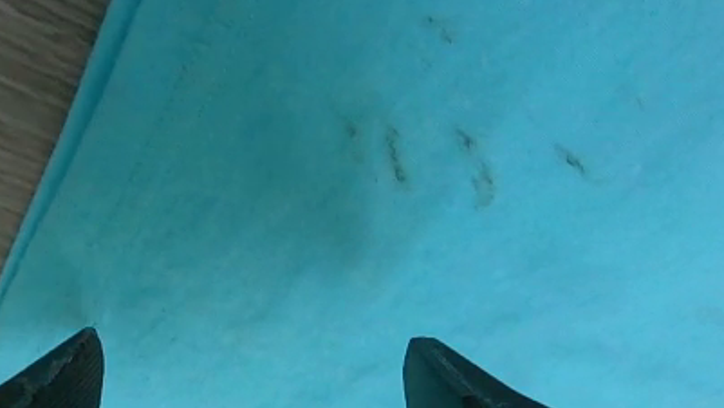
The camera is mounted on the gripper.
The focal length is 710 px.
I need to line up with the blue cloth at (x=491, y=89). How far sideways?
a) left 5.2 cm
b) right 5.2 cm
b) right 5.2 cm
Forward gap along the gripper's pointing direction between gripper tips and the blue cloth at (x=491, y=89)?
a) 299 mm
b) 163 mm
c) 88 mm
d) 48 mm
d) 48 mm
